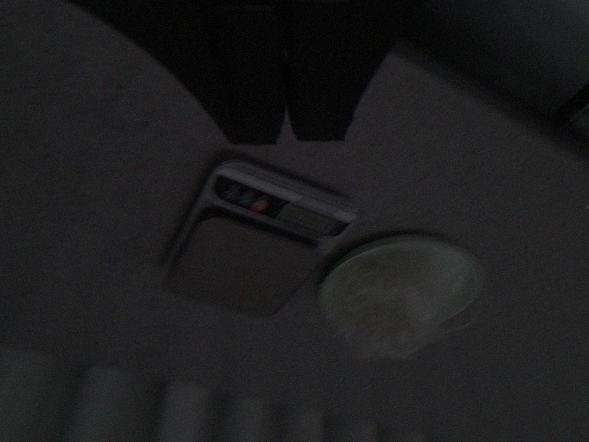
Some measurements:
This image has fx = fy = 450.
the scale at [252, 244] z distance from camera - 44.9 cm
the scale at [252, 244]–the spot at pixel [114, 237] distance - 16.1 cm
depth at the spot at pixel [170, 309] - 60.5 cm
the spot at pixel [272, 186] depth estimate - 41.0 cm
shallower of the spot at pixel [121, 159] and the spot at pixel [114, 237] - the spot at pixel [121, 159]
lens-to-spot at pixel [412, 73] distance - 35.1 cm
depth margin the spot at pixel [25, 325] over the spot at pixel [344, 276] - 13.0 cm
